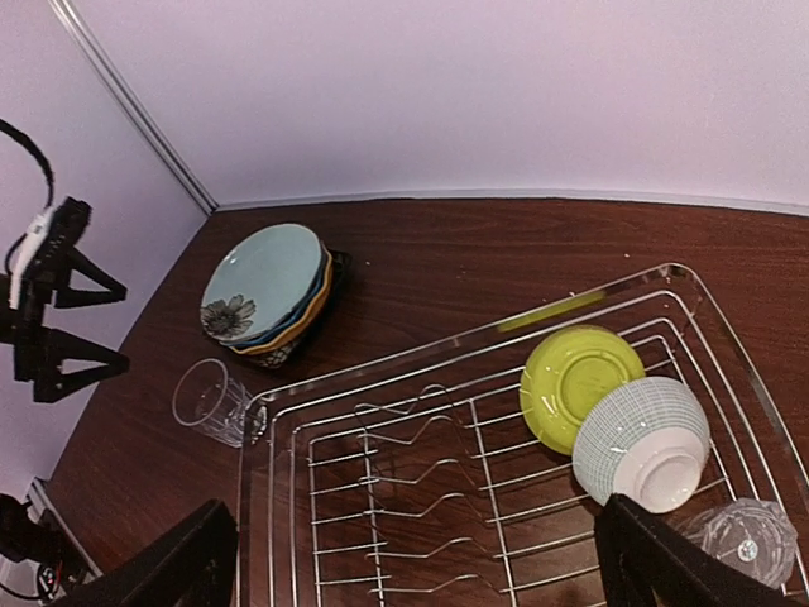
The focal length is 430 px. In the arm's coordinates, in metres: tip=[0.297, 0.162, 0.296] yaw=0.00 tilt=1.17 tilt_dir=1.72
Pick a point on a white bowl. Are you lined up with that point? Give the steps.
White bowl: pixel (641, 445)
Where the gripper would land if lowered vertically: (531, 584)
Gap right in the picture ≈ 0.092 m
Gap up in the picture ≈ 0.070 m
Picture right, in the arm's axes = (cos(yaw), sin(yaw)) = (cos(0.00), sin(0.00)) = (1.000, 0.000)
Picture up, in the arm's axes = (-sin(yaw), cos(yaw)) = (0.000, 1.000)
Move = gap right × picture right + gap up × picture up = 0.092 × (1.000, 0.000) + 0.070 × (0.000, 1.000) = (0.092, 0.070) m
Goal = tip + move = (0.297, 0.162) + (0.092, 0.070) = (0.389, 0.232) m
Distance to move = √(0.092² + 0.070²) = 0.116 m
Lined up (within 0.02 m)? 0.116 ≥ 0.02, so no
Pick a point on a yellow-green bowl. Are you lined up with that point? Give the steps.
Yellow-green bowl: pixel (579, 363)
Where the gripper would land if lowered vertically: (531, 584)
Gap right in the picture ≈ 0.066 m
Gap up in the picture ≈ 0.147 m
Picture right, in the arm's axes = (cos(yaw), sin(yaw)) = (cos(0.00), sin(0.00)) = (1.000, 0.000)
Picture up, in the arm's axes = (-sin(yaw), cos(yaw)) = (0.000, 1.000)
Move = gap right × picture right + gap up × picture up = 0.066 × (1.000, 0.000) + 0.147 × (0.000, 1.000) = (0.066, 0.147) m
Goal = tip + move = (0.297, 0.162) + (0.066, 0.147) = (0.363, 0.309) m
Distance to move = √(0.066² + 0.147²) = 0.161 m
Lined up (within 0.02 m)? 0.161 ≥ 0.02, so no
